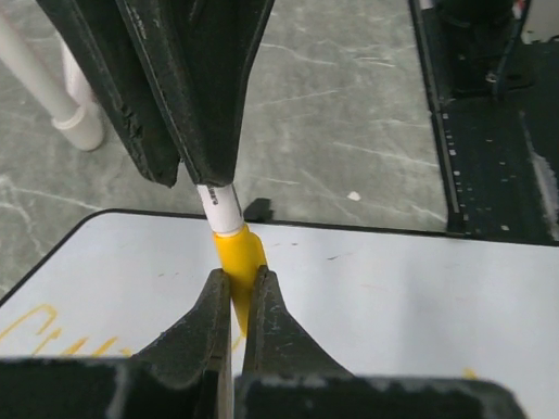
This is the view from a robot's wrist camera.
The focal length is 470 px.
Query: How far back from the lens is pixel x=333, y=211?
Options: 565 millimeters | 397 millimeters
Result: 397 millimeters
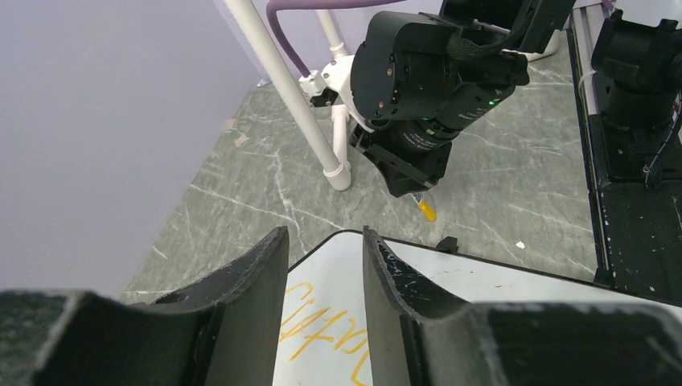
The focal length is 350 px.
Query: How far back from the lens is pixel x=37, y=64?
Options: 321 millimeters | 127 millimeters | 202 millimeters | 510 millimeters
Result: 510 millimeters
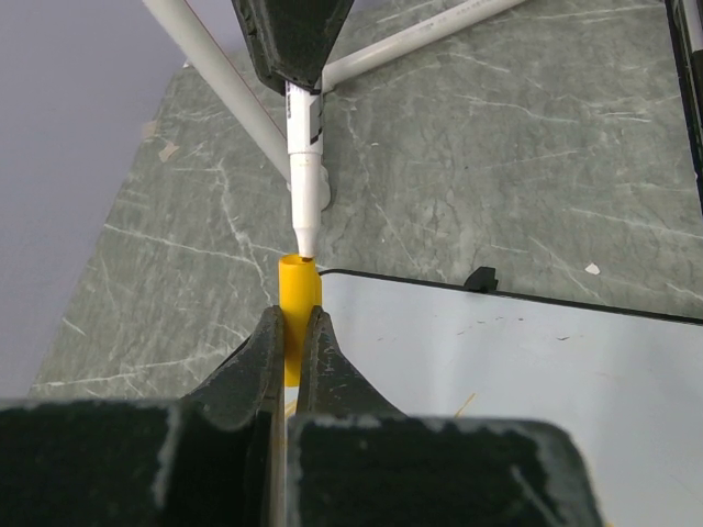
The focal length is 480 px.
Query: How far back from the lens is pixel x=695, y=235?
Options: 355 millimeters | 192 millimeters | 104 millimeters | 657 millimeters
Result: 355 millimeters
